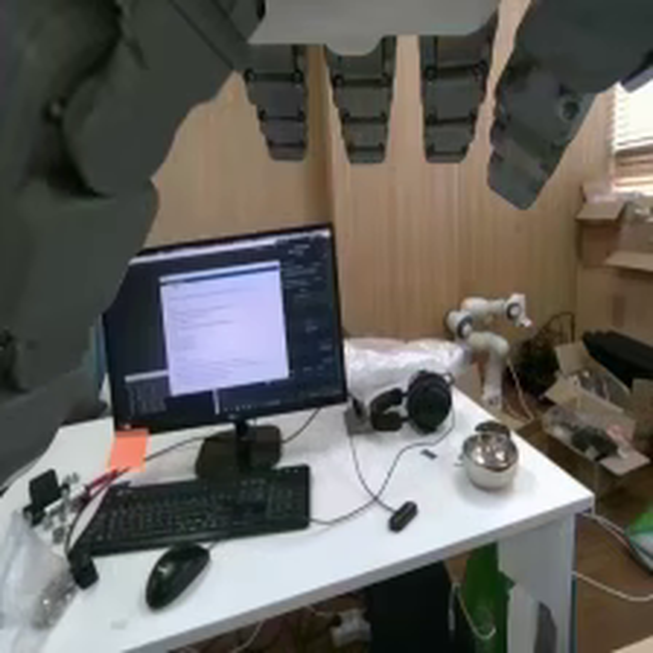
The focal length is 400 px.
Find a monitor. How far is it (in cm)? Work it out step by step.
Position in the image: (240, 330)
Opposite edges: (110, 357), (339, 336)
Span in the image = sqrt((339 - 110)^2 + (357 - 336)^2) = 230 px
Physical span ≈ 52.5 cm
Depth = focal length * physical span / span in the image = 400 * 52.5 / 230 = 91.3 cm
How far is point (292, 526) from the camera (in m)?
0.738
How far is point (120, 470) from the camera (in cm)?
95.3
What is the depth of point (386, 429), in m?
0.990
